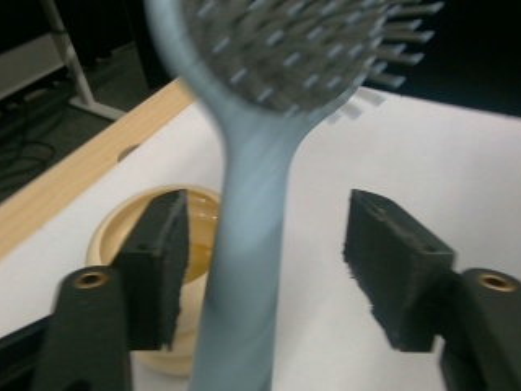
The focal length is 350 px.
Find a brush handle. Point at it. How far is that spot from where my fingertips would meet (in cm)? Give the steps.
Where the fingertips would meet: pixel (267, 218), depth: about 11.4 cm
Brush handle: pixel (233, 354), depth: about 11.6 cm
Ahead = object depth - fingertip depth = 11.6 - 11.4 = 0.2 cm
Right of the fingertips: about -1.1 cm
Down from the fingertips: about 4.5 cm
Total distance = sqrt(ahead^2 + right^2 + down^2) = sqrt(0.2^2 + (-1.1)^2 + 4.5^2) = 4.6 cm
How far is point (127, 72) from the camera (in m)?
2.066
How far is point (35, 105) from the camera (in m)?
1.868
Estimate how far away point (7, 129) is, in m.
1.717
